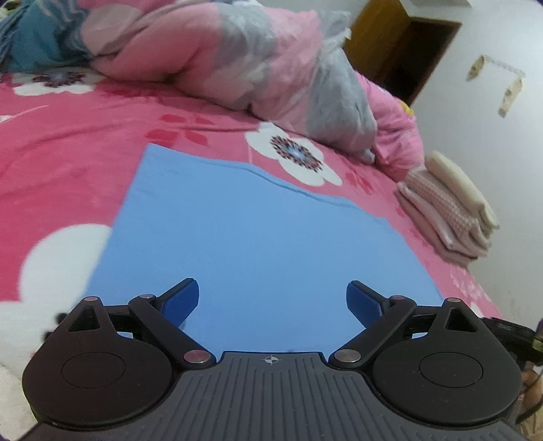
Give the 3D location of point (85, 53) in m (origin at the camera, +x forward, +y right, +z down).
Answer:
(0.331, -0.393, -0.357)

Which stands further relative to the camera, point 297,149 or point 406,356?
point 297,149

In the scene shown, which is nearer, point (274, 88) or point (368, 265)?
point (368, 265)

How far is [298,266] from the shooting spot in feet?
0.86

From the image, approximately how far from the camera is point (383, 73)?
230.0 cm

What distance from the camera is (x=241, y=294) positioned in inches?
7.97

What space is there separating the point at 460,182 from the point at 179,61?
0.71 metres

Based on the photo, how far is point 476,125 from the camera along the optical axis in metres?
1.24

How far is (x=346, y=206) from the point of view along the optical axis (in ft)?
1.43

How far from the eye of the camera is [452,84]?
56.19 inches

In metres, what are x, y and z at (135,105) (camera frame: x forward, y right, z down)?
(0.372, -0.243, -0.208)

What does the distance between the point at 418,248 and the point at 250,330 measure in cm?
47.0

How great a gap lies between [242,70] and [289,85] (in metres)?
0.14

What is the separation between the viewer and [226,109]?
0.54m

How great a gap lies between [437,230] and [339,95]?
1.449 ft

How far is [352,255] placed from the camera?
332 mm
